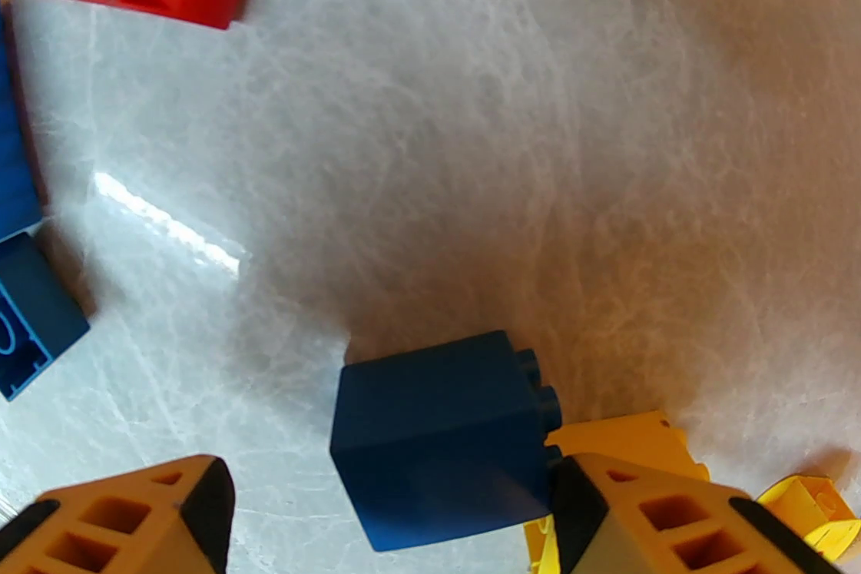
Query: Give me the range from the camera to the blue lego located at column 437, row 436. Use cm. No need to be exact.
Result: I'd say 8 cm.
